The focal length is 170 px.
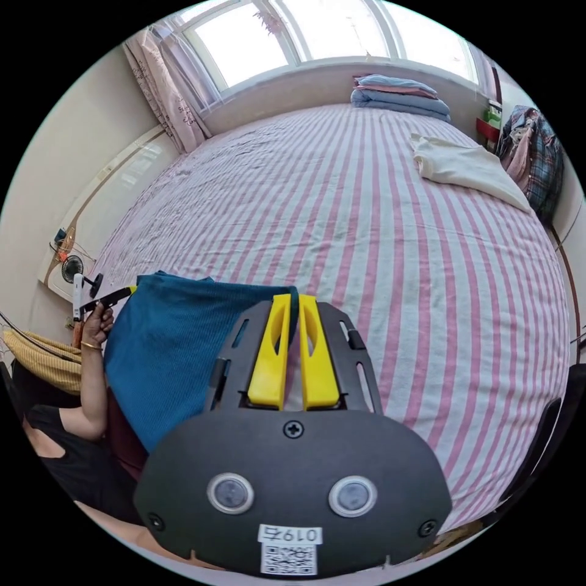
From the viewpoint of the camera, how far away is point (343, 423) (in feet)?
0.152

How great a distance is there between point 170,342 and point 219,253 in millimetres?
222

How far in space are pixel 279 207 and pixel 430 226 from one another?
31.9cm

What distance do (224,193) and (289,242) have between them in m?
0.395

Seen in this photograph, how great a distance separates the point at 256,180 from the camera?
0.471 meters

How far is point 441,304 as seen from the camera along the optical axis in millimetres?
182

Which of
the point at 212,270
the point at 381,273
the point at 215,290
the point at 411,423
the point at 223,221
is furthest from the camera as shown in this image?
the point at 223,221

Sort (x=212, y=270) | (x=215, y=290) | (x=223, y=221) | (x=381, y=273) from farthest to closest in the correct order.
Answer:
(x=223, y=221), (x=212, y=270), (x=215, y=290), (x=381, y=273)

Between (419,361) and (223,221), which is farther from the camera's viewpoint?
(223,221)

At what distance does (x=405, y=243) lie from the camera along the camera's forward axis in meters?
0.237

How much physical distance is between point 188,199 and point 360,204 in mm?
770

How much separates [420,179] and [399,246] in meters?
0.251

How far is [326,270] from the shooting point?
264 mm

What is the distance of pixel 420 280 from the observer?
8.13 inches

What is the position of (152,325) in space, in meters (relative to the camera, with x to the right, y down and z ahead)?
(-0.345, 0.066, 0.327)

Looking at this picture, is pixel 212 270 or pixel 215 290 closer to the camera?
pixel 215 290

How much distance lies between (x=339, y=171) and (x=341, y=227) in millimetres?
222

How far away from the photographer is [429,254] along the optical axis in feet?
0.708

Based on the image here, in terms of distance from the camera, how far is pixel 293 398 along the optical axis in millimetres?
203

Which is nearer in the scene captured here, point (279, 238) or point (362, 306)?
point (362, 306)

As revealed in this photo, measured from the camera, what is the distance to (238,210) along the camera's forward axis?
0.419m

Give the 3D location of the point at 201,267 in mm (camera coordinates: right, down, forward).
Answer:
(-222, -73, 366)

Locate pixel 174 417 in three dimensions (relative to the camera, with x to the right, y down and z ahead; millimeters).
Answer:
(-218, 216, 216)
